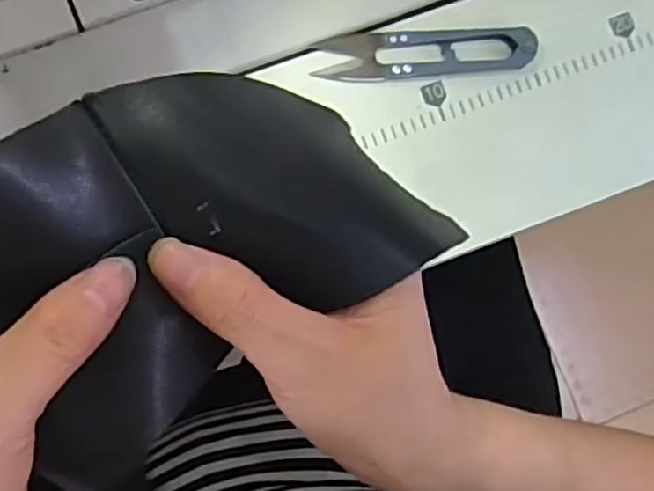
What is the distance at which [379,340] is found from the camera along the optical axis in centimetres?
21.7

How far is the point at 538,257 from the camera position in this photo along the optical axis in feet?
3.633

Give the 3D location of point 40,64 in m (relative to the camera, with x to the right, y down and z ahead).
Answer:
(-0.129, -0.081, 0.302)

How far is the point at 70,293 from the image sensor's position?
0.629 ft

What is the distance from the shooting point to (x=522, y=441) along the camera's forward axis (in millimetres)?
265

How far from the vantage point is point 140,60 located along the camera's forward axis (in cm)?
31.1

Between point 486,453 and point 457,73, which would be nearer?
point 486,453

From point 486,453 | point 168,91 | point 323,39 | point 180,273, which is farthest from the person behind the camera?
point 323,39

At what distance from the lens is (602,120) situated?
0.350 m

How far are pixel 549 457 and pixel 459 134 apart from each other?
0.151m

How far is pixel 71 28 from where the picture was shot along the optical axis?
30.1 centimetres

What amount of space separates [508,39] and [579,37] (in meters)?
0.038

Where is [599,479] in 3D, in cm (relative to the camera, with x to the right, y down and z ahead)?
(10.1, 8.8, 28.0)

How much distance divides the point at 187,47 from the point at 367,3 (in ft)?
0.284

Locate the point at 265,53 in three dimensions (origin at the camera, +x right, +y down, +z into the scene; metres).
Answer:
(-0.030, -0.090, 0.325)

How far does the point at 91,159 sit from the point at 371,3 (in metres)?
0.184

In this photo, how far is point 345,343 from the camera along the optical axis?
0.213 metres

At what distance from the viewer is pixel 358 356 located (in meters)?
0.214

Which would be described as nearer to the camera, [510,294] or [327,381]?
[327,381]

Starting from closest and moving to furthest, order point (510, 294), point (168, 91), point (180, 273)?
point (180, 273)
point (168, 91)
point (510, 294)

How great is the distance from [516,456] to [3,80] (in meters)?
0.260

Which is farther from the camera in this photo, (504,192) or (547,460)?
(504,192)

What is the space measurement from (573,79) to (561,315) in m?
0.837
